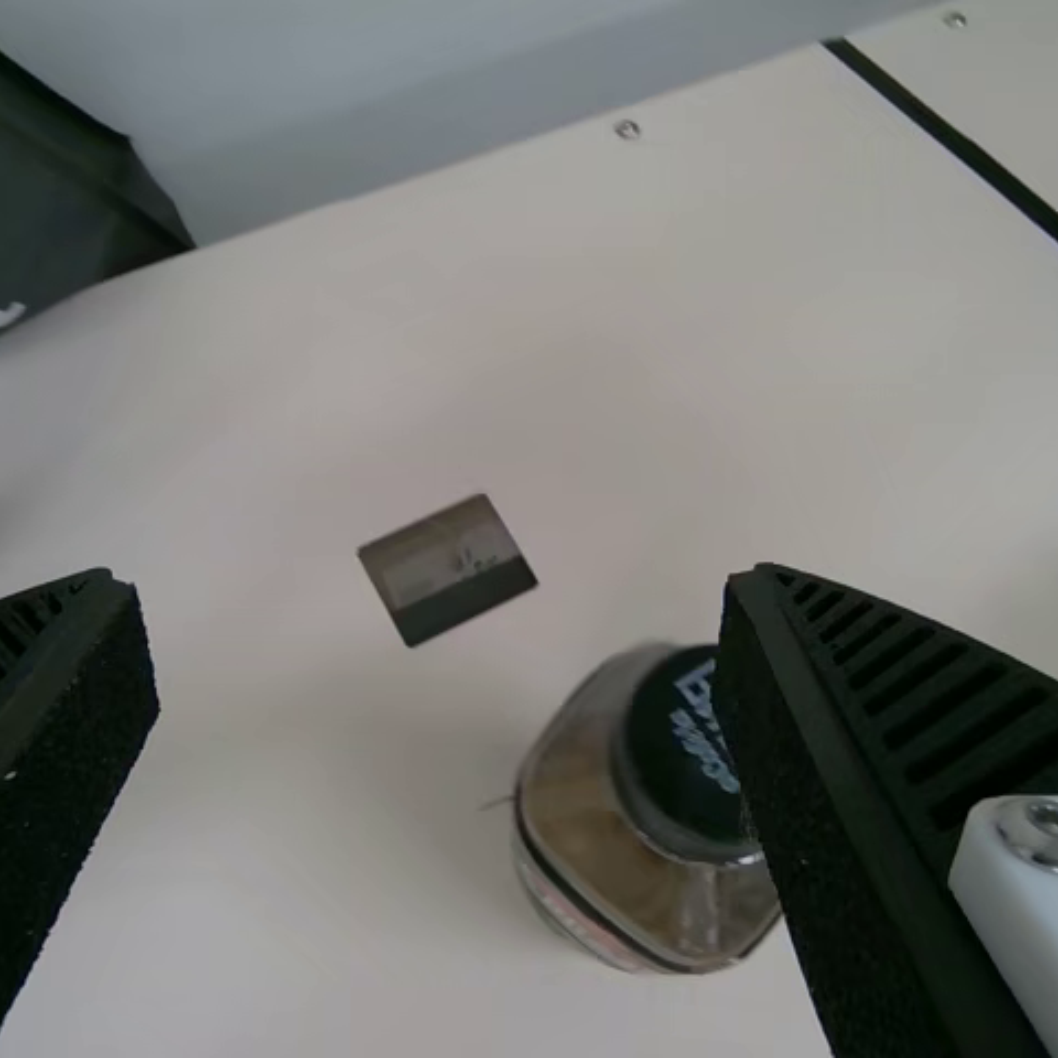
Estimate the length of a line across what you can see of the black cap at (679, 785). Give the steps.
Physical size: about 3.5 cm
Edge pixels: (654, 669), (696, 860)
Size in the image = sqrt((696 - 654)^2 + (860 - 669)^2) = 196 px
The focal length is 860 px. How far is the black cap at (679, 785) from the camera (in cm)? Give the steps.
Depth = focal length * physical size / size in the image = 860 * 3.5 / 196 = 15.4 cm
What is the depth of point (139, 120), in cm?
56.6
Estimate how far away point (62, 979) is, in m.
0.285
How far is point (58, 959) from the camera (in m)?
0.288
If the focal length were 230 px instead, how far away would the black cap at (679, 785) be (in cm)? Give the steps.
Depth = focal length * physical size / size in the image = 230 * 3.5 / 196 = 4.1 cm
